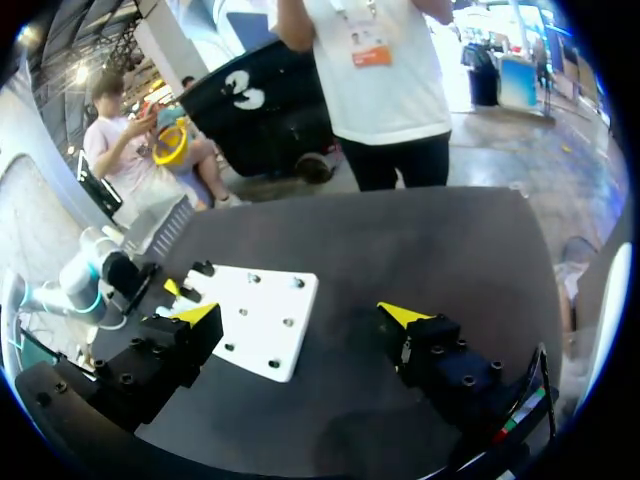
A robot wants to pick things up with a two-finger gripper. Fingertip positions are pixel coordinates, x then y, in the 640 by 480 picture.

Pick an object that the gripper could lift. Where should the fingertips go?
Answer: [[201, 279], [212, 260]]

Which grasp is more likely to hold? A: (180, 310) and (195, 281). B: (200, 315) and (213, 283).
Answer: A

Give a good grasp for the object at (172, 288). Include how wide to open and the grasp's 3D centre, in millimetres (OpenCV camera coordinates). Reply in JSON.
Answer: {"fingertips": [[180, 303], [189, 285]], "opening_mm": 44, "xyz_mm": [-244, 121, 359]}

